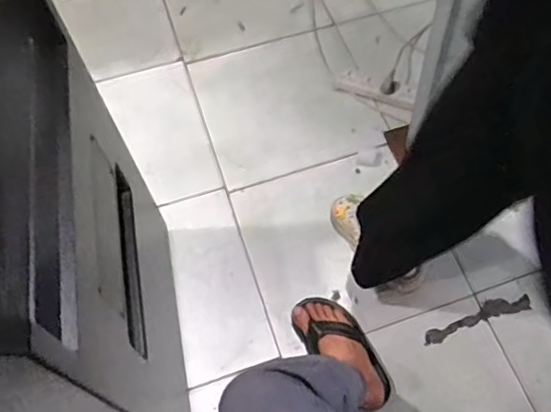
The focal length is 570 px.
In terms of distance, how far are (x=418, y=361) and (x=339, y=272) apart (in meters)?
0.228

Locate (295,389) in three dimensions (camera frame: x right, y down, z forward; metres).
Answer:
(0.023, 0.196, 0.594)

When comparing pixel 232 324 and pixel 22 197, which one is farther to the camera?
pixel 232 324

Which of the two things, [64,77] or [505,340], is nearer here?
[64,77]

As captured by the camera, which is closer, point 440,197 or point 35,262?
point 35,262

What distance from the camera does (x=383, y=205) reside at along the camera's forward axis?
98.6cm

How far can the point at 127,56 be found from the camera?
4.689 feet

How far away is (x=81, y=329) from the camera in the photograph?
0.566 metres

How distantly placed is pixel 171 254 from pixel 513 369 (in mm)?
694

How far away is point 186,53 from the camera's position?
56.77 inches

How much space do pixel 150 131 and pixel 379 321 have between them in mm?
675

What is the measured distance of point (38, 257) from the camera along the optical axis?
1.885 feet

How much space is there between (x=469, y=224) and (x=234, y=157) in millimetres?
612

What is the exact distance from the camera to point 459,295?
1069 millimetres

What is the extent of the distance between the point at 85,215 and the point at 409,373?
2.165 feet

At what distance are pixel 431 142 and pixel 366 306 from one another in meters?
0.377

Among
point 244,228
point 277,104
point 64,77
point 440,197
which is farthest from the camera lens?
point 277,104

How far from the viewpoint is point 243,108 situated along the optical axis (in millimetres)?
1360

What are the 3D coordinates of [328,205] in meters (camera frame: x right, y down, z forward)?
(0.119, 0.001, 1.210)

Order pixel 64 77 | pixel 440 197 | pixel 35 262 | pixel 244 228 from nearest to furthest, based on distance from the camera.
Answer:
pixel 35 262 → pixel 64 77 → pixel 440 197 → pixel 244 228

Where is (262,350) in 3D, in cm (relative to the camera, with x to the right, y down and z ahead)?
(-1.9, 26.9, 104.0)

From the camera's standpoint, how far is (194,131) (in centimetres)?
133.7

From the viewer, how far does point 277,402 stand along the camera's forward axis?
1.875 feet
